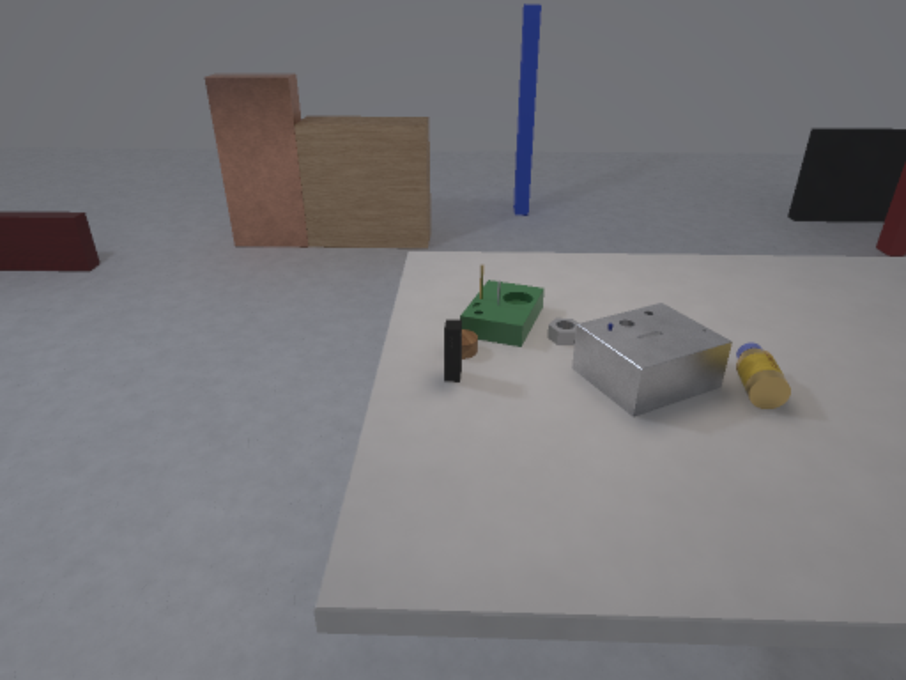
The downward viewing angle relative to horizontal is 29°.
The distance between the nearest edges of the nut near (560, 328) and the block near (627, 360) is 4 cm.
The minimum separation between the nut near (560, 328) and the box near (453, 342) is 14 cm.
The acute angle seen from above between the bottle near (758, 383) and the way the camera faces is 9°.
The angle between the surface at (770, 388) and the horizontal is 90°.
